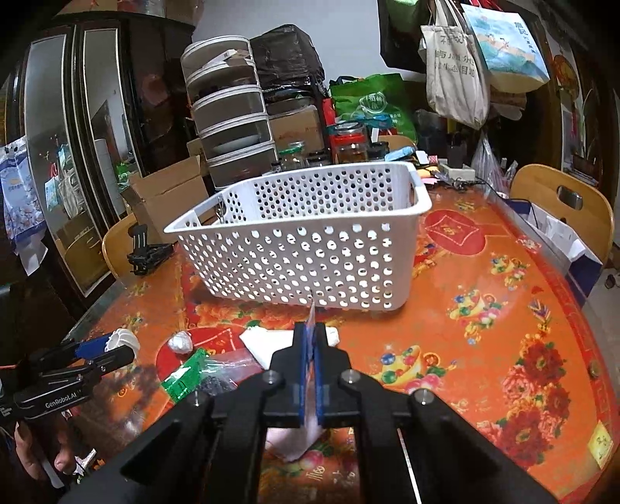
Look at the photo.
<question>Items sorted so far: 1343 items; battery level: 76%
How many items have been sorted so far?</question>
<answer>1343 items</answer>
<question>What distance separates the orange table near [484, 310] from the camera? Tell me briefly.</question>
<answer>Depth: 0.207 m.</answer>
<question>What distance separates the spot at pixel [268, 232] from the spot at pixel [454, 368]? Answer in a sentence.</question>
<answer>I get 0.208 m.</answer>
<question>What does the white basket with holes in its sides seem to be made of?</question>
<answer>Plastic</answer>
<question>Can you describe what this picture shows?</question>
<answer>A gripper reaches over a table with an orange floral covering, where a white perforated basket sits among small items, with stacked containers, jars and hanging bags behind it.</answer>
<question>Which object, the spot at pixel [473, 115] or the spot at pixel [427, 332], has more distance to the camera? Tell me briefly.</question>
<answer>The spot at pixel [473, 115], I'd say.</answer>
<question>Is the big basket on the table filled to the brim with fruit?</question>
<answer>No, no fruit can be seen filling the basket.</answer>
